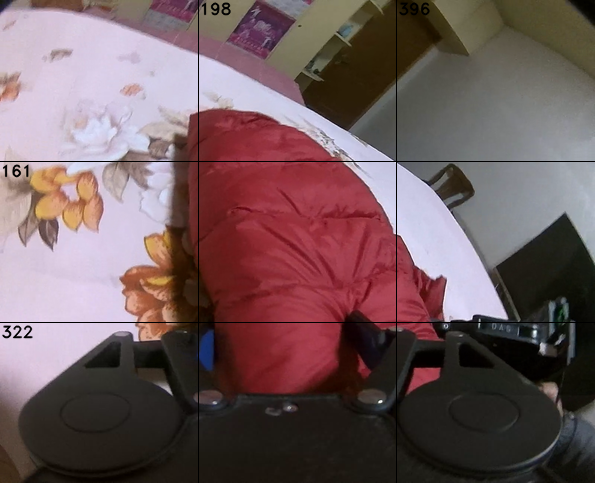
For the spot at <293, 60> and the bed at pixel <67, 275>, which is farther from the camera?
spot at <293, 60>
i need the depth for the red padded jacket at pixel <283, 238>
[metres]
0.134
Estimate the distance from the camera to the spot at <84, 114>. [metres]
0.174
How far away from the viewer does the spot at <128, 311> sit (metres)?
0.129
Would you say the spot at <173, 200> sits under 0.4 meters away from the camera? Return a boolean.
True
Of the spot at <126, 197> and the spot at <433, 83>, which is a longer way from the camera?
spot at <433, 83>
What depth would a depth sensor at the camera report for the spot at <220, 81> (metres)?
0.368
